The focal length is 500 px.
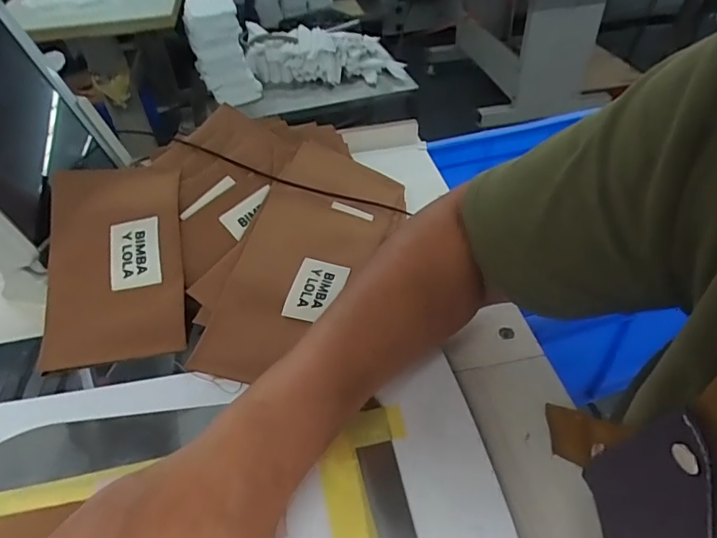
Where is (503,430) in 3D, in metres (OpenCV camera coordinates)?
(0.101, 0.113, 0.348)

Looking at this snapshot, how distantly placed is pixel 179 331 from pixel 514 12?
2.485m

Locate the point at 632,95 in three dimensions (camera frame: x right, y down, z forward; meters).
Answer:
(0.136, -0.086, 0.247)

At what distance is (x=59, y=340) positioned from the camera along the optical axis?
39.5cm

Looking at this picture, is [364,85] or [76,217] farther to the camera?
[364,85]

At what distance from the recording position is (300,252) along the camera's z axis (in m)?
0.427

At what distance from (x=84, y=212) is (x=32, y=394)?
0.509ft

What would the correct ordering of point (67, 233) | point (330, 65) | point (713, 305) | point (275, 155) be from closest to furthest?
point (713, 305) → point (67, 233) → point (275, 155) → point (330, 65)

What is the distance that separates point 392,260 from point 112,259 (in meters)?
0.247

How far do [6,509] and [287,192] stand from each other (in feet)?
1.016

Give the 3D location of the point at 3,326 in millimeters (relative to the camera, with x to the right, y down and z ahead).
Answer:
(-310, 50, 436)

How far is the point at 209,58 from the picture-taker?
146.5 centimetres

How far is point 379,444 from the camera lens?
32.4 cm

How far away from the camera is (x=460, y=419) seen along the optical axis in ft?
1.103

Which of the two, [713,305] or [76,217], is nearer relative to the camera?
[713,305]

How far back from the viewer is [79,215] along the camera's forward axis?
0.434 meters

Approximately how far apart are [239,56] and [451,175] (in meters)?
0.994

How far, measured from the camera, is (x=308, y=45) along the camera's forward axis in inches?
63.04

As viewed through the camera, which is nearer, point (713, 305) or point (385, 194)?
point (713, 305)

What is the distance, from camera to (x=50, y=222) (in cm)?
43.4

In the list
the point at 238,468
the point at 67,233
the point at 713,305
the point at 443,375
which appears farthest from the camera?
the point at 67,233

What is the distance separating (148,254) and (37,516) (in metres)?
0.201

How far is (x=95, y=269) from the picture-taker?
42.0 centimetres
